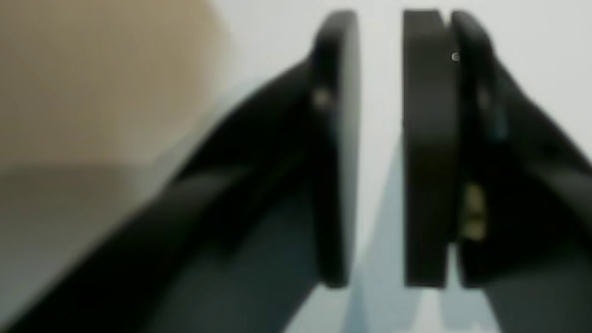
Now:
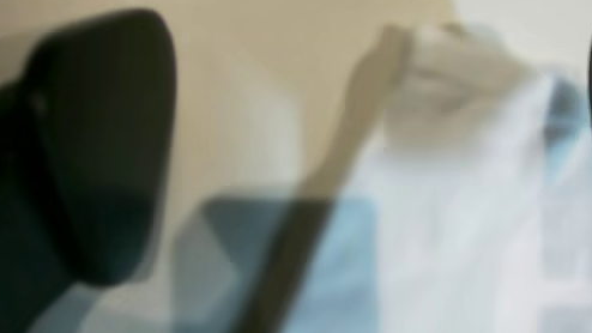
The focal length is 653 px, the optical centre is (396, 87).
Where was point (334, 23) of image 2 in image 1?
out of view
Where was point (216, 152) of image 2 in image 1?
out of view
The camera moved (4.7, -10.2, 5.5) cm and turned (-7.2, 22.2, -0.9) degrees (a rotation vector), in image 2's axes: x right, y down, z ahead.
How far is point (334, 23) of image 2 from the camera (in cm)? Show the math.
In image 1: out of view, so can't triangulate
Depth ≈ 13.0 cm
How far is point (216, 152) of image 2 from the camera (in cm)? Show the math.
In image 1: out of view, so can't triangulate
Depth ≈ 12.5 cm
